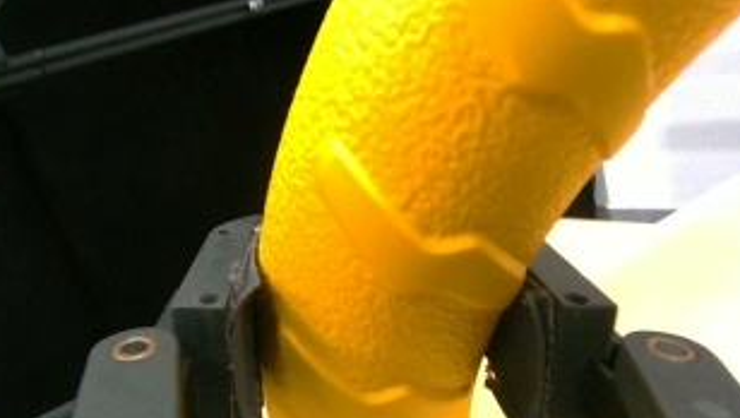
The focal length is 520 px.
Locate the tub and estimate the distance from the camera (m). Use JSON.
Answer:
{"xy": [729, 265], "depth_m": 0.234}

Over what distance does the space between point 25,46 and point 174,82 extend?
0.283 m

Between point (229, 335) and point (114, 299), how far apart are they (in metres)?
1.138

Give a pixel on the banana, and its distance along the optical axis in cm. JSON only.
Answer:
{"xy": [440, 181], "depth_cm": 6.8}

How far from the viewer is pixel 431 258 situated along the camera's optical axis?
0.071m

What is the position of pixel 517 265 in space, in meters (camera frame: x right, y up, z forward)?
(0.021, -0.008, 0.077)

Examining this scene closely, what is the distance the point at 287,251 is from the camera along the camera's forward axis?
7.8 centimetres

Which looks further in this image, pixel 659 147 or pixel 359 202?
pixel 659 147

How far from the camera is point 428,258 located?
7.1cm

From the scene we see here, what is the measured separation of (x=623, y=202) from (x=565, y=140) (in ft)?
6.310

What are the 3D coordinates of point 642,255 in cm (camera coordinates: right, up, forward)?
(11.0, -1.9, 22.1)

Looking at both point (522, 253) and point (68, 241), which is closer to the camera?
point (522, 253)

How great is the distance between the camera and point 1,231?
909mm

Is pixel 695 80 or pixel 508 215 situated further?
pixel 695 80

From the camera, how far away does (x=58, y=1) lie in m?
0.921

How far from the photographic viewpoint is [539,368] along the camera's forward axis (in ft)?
0.251

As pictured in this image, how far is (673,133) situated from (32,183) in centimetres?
167.5

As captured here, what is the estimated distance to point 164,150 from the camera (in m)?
1.096

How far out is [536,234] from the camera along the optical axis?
75 mm
